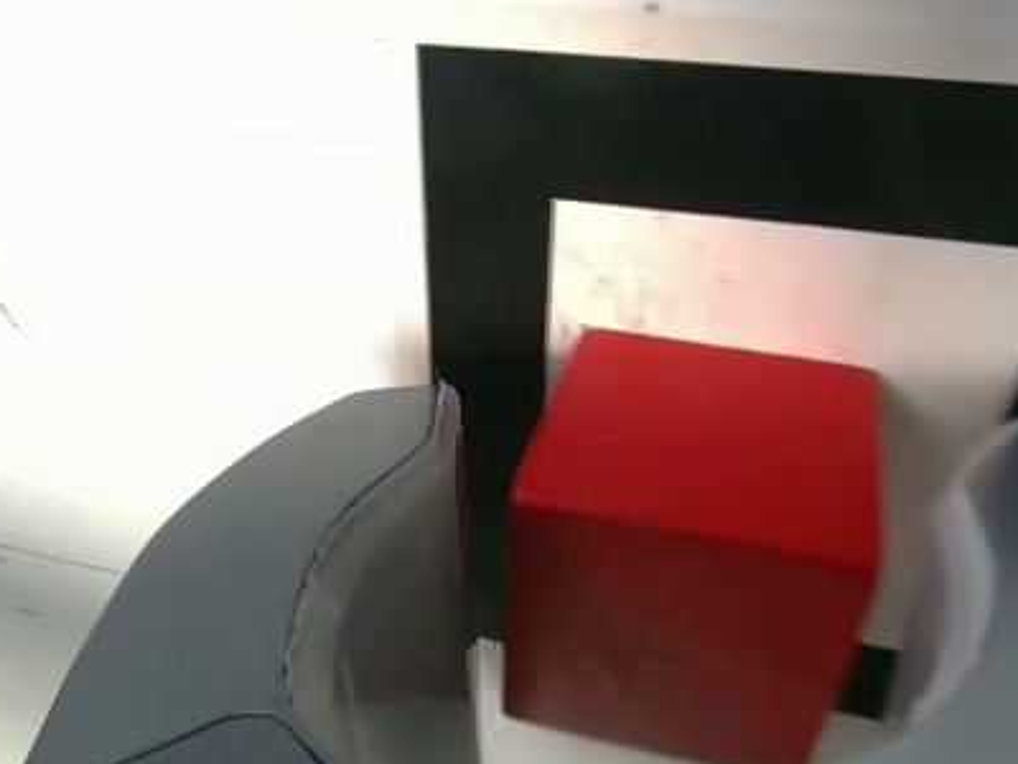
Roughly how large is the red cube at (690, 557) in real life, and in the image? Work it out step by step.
Real size ≈ 5.3 cm
Edges: (662, 750), (722, 350)
Size in the image = √((722 − 662)² + (750 − 350)²) = 404 px
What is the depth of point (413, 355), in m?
0.151
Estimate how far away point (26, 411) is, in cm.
18.6
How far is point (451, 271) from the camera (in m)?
0.140
